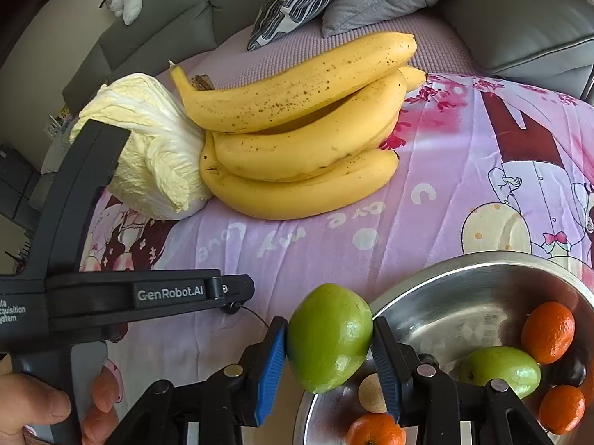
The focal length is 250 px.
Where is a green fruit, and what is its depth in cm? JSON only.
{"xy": [329, 329], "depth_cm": 10.1}
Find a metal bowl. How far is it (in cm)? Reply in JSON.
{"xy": [461, 305], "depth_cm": 14.6}
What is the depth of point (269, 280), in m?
0.195
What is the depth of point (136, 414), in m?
0.049
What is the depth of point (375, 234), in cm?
18.2
